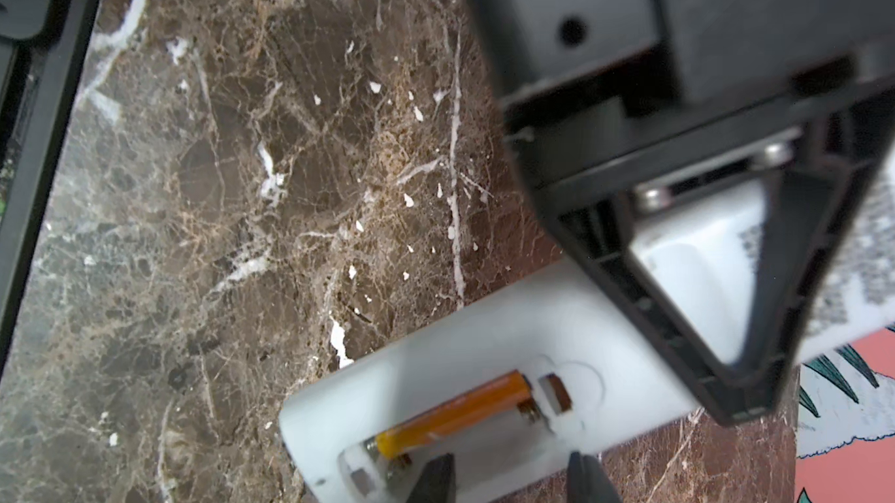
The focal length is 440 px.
the remote control near (498, 326) height off gripper centerline, wrist view = 19 mm up.
the remote control near (498, 326) camera depth = 108 mm.
the remote control near (498, 326) sideways distance from gripper = 1 mm left.
